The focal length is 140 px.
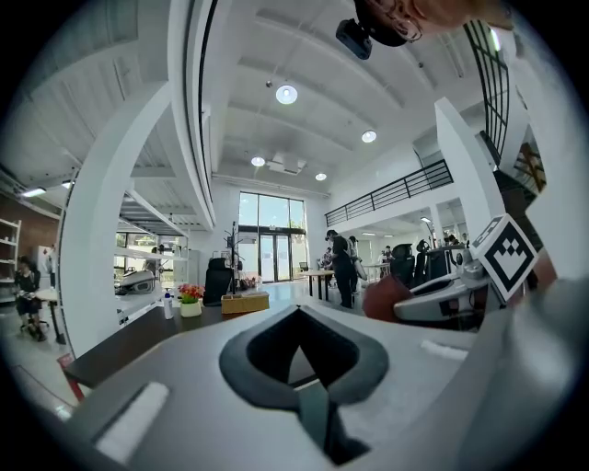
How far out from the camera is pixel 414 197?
136.71 inches

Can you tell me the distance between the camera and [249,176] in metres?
5.778

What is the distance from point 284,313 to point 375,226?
19.665 feet

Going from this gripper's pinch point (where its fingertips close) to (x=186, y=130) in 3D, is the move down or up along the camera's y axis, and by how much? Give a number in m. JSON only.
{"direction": "up", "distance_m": 1.338}

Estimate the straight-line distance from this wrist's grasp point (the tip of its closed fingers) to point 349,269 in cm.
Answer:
248.5

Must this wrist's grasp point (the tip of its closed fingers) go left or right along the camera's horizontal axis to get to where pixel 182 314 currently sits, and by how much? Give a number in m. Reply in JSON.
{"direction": "left", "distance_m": 0.629}

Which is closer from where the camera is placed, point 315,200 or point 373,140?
point 373,140

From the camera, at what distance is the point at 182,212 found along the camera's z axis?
327.2 centimetres

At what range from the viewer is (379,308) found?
177 millimetres

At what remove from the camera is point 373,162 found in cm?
475.5

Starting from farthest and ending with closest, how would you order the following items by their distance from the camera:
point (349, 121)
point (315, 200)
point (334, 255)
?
point (315, 200) > point (349, 121) > point (334, 255)

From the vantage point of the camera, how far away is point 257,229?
6.025m

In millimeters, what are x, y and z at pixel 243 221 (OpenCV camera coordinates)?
(-2230, -651, 5778)

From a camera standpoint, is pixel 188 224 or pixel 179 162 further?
pixel 188 224

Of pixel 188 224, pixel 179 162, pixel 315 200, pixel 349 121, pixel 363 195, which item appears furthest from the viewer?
pixel 315 200

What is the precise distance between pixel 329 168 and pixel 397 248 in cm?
583.8

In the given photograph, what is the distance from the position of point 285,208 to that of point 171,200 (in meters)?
4.958

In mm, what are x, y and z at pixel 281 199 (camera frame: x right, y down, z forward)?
(-705, -1899, 6923)

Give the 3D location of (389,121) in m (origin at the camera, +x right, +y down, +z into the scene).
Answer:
(3.148, -3.812, 3.287)

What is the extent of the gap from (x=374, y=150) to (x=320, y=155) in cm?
218.8

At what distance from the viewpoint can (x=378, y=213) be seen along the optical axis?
467.5 centimetres

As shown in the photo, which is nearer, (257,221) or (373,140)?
(373,140)

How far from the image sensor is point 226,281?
1.625m

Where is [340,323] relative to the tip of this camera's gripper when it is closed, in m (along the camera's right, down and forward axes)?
(0.019, -0.001, -0.037)

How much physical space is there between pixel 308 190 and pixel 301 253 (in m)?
3.165

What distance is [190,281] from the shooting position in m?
3.983

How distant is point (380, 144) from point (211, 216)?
21.940 ft
